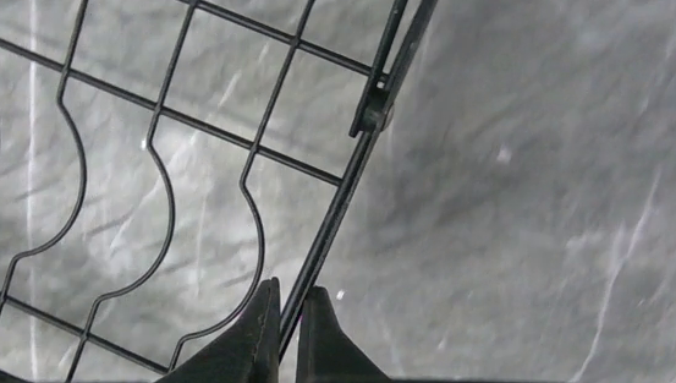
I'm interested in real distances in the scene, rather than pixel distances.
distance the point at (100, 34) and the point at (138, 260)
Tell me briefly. About 8.8 centimetres.
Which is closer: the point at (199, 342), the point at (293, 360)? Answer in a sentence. That's the point at (293, 360).
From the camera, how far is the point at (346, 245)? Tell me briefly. Maybe 20.2 centimetres.
